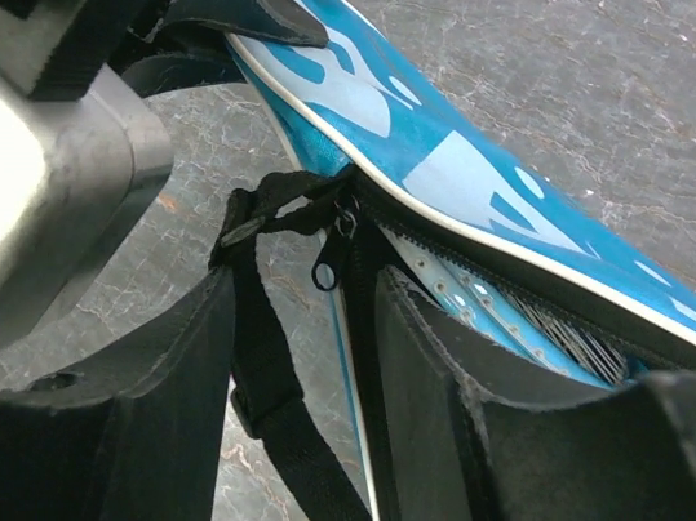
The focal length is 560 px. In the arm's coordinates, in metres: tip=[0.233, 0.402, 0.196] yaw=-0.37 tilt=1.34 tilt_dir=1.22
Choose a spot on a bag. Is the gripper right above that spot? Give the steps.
Bag: pixel (429, 208)
Spot straight below the gripper: (332, 383)
Error right in the picture ≈ 0.032 m
Error up in the picture ≈ 0.014 m
Picture right, in the arm's axes = (cos(yaw), sin(yaw)) = (cos(-0.37), sin(-0.37)) = (0.932, -0.362)
Picture up, in the arm's axes = (-sin(yaw), cos(yaw)) = (0.362, 0.932)
Move = error right · picture right + error up · picture up = 0.032 · (0.932, -0.362) + 0.014 · (0.362, 0.932) = (0.035, 0.001) m
Goal = tip + move = (0.233, 0.402) + (0.035, 0.001) = (0.268, 0.403) m
Length of the move = √(0.035² + 0.001²) = 0.035 m
Lined up (within 0.02 m)? 0.035 ≥ 0.02, so no
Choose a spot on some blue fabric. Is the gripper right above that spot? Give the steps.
Blue fabric: pixel (353, 79)
Spot straight below the gripper: (332, 383)
Error right in the picture ≈ 0.015 m
Error up in the picture ≈ 0.080 m
Picture right, in the arm's axes = (cos(yaw), sin(yaw)) = (cos(-0.37), sin(-0.37)) = (0.932, -0.362)
Picture up, in the arm's axes = (-sin(yaw), cos(yaw)) = (0.362, 0.932)
Move = error right · picture right + error up · picture up = 0.015 · (0.932, -0.362) + 0.080 · (0.362, 0.932) = (0.043, 0.069) m
Goal = tip + move = (0.233, 0.402) + (0.043, 0.069) = (0.276, 0.471) m
Length of the move = √(0.043² + 0.069²) = 0.081 m
Lined up (within 0.02 m)? 0.081 ≥ 0.02, so no
